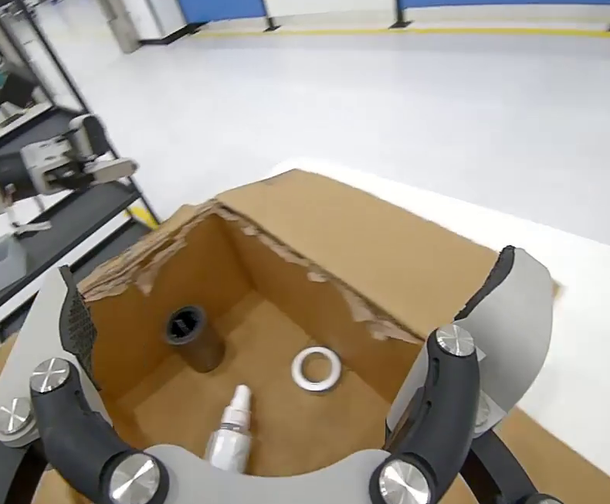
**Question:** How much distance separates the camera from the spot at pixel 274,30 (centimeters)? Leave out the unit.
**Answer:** 349

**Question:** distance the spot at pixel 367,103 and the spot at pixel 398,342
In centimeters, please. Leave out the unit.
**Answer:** 207

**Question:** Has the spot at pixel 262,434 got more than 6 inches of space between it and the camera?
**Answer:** yes

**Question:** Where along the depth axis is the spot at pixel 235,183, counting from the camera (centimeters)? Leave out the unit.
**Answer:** 188

